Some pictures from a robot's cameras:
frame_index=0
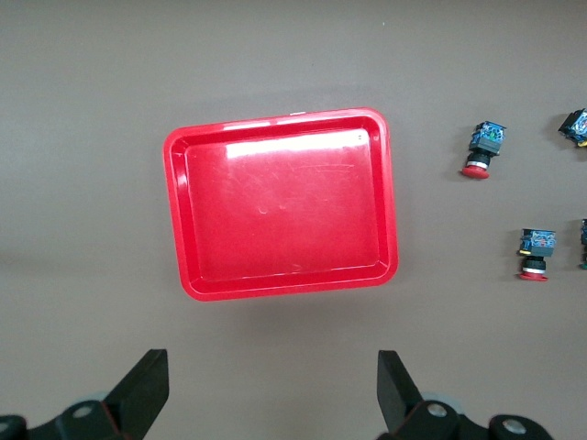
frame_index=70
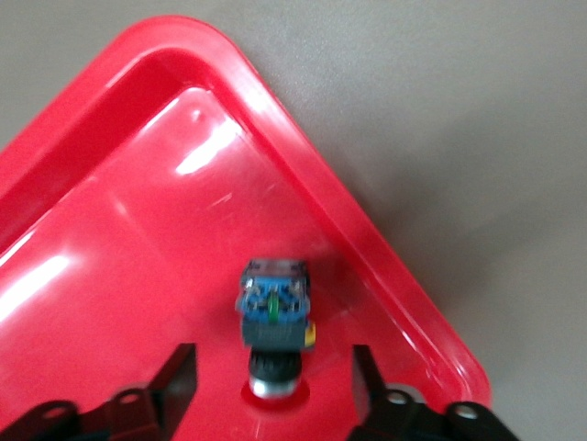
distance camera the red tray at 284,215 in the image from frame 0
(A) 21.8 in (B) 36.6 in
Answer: A
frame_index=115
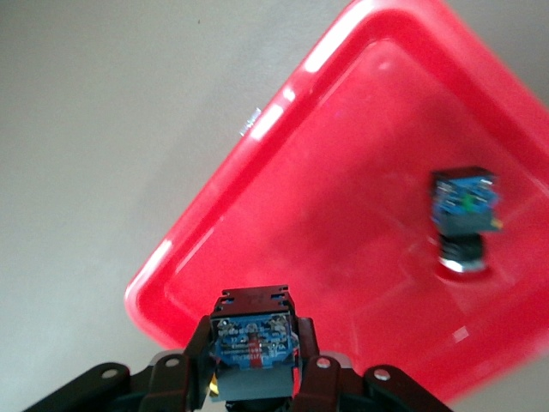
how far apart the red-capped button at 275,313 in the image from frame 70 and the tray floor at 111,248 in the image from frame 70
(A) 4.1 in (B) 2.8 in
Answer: A
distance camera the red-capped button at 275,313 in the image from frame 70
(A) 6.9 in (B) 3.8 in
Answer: A
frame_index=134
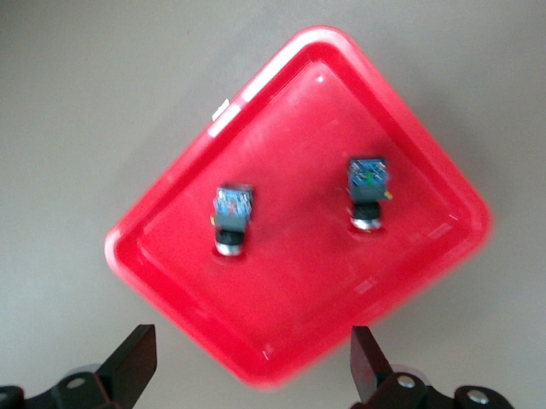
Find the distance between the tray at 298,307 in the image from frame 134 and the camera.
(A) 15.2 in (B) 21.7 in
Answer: A
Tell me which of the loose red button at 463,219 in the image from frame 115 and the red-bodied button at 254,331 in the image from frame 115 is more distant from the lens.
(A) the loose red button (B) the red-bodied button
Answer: A
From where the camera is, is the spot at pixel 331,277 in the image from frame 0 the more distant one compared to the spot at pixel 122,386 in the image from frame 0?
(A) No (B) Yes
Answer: B
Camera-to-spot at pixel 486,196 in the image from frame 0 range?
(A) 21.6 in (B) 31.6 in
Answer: A
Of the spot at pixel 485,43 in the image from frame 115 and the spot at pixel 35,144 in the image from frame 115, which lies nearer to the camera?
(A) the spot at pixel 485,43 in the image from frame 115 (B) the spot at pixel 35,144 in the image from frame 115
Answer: A
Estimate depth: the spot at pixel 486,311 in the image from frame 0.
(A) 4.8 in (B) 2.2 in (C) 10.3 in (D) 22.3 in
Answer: D
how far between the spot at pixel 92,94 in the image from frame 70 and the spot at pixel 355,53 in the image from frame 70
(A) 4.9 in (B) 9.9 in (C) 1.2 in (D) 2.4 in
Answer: A
